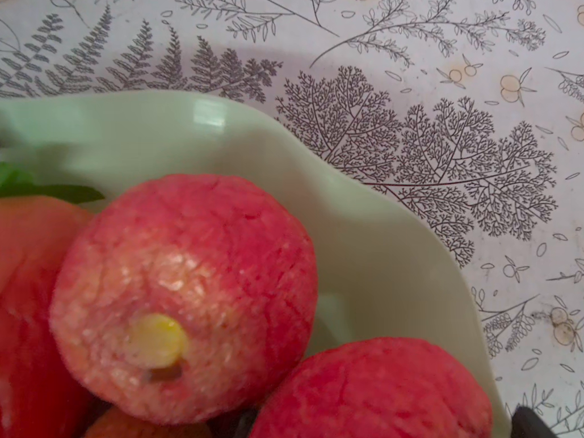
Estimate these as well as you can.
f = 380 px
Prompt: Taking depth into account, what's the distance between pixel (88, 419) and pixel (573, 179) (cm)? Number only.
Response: 20.9

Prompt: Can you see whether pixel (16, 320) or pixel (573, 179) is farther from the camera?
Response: pixel (573, 179)

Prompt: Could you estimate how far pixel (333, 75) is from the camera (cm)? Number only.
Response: 18.9

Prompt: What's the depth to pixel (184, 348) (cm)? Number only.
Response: 8.7

